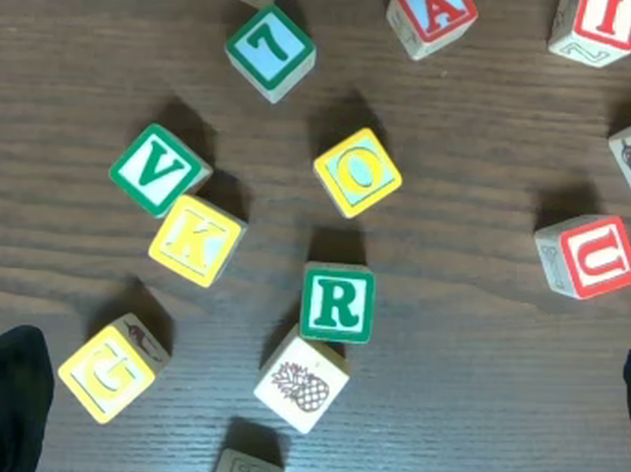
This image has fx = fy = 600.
**Please determine whether the yellow cube @ column 355, row 169 is within 300 mm of the gripper's fingertips in straight-line distance.**
Yep.

**is the pineapple-picture cube @ column 306, row 371 left of your jaws?**
Yep.

**Suppose the gripper extends 200 mm forward. Do the fingertips end up short of the point level with the pineapple-picture cube @ column 306, row 371?**
Nope.

**Toward the yellow cube @ column 355, row 169 in the image: is the pineapple-picture cube @ column 306, row 371 moved up or down?**
Up.

